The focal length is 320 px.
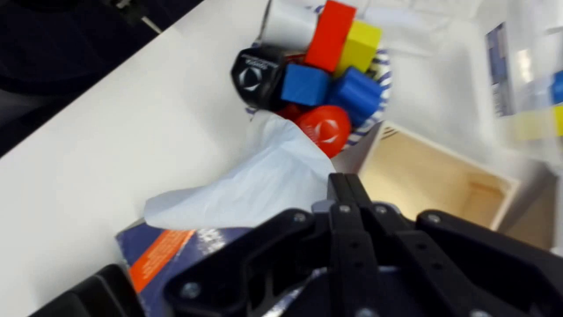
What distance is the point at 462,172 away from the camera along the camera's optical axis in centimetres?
34.3

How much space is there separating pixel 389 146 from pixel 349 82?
9.1 cm

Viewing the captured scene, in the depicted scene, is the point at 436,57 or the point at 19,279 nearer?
the point at 436,57

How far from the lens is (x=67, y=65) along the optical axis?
1.193 metres

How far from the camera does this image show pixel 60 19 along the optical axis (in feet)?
3.929

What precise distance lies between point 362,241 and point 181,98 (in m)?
0.320

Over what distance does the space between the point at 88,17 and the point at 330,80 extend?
1.249 meters

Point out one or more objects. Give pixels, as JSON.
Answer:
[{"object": "cloth", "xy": [259, 180]}]

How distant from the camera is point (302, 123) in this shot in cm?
28.0

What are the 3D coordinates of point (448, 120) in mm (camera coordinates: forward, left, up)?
(349, -177, 42)

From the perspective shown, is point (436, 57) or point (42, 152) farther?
point (42, 152)

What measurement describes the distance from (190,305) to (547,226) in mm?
354

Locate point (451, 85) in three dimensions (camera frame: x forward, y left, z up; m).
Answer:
(0.348, -0.180, 0.079)

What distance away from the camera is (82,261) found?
0.382m

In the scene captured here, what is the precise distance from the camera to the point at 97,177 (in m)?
0.378

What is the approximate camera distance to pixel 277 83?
0.926ft

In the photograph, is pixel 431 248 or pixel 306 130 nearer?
pixel 431 248

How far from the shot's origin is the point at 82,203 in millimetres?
380
